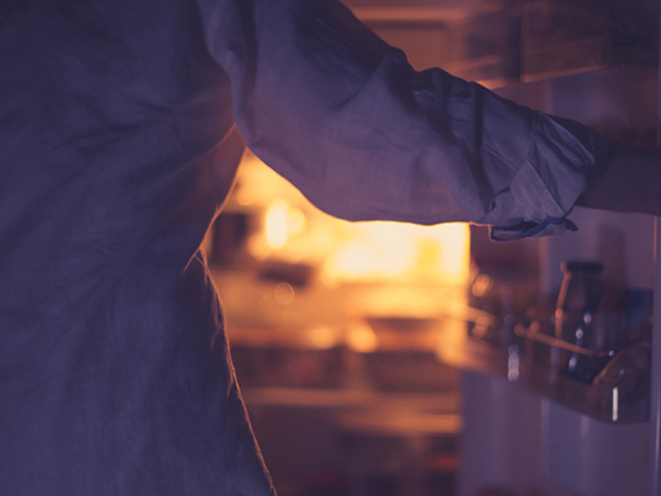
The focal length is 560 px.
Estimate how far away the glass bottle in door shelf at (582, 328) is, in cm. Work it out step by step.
Endpoints: (579, 260), (579, 379)
Actual size ≈ 17.6 cm
Size in pixels = 379 − 260 = 119 px
Depth = focal length × actual size / size in pixels = 560 × 17.6 / 119 = 82.8 cm
